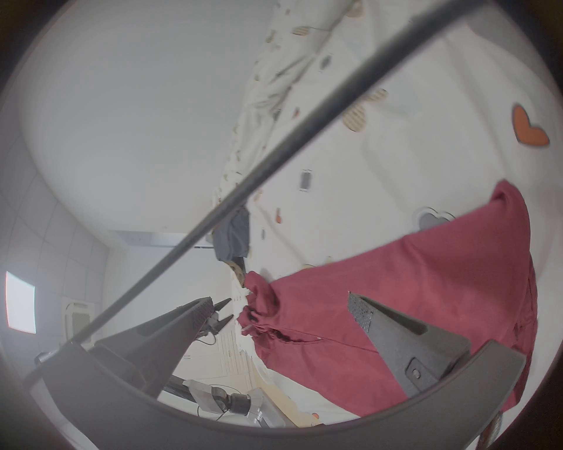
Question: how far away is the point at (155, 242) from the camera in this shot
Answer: 341.9 cm

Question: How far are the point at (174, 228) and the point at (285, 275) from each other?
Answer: 230.6 cm

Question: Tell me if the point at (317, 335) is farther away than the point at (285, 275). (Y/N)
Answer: N

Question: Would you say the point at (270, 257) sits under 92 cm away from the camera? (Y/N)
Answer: Y

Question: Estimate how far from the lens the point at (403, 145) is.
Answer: 12.0 cm

